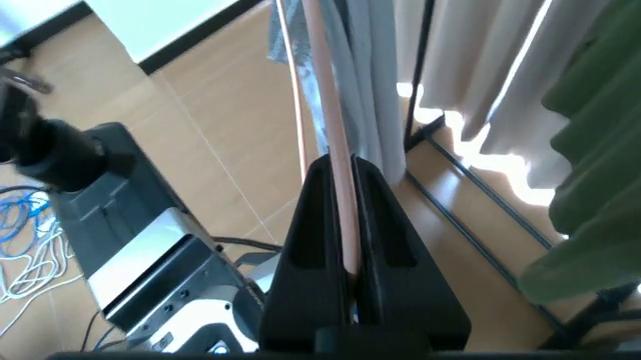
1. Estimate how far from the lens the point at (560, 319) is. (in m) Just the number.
0.881
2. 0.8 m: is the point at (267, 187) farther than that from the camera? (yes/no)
Yes.
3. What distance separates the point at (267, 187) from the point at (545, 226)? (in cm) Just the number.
95.0
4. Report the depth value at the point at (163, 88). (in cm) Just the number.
160.2
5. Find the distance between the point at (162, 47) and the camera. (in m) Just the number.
1.635
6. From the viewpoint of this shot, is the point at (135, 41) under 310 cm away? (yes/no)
Yes.
